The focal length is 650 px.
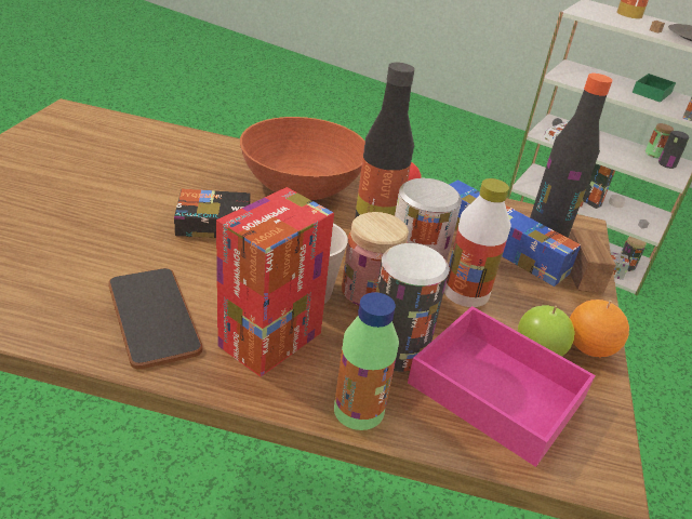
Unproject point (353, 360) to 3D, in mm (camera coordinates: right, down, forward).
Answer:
(6, 87, 562)

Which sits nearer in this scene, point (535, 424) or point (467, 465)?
point (467, 465)

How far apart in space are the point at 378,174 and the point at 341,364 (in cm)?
28.5

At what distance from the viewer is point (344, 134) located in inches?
38.51

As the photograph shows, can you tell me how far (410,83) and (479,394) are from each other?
35.1 centimetres

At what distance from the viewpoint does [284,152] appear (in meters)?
0.988

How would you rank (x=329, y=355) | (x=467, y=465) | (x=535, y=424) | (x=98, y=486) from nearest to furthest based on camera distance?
(x=467, y=465) → (x=535, y=424) → (x=329, y=355) → (x=98, y=486)

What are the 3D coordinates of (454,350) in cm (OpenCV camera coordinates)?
(11.8, 9.9, 70.2)

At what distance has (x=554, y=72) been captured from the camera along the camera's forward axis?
90.88 inches

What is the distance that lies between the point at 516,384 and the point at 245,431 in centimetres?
27.7

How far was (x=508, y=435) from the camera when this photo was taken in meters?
0.598

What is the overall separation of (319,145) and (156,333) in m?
0.435

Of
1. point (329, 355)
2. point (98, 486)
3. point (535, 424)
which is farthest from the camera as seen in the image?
point (98, 486)

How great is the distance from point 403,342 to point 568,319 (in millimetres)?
187

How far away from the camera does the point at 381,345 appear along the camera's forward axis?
55.2cm

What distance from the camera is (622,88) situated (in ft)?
7.427

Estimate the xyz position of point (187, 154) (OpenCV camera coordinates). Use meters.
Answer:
(-0.237, -0.158, 0.995)

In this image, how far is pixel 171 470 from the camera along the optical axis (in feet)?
5.383

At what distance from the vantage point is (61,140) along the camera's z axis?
988 mm

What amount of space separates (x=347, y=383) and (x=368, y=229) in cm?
19.3

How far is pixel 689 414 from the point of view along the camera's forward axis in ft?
6.437
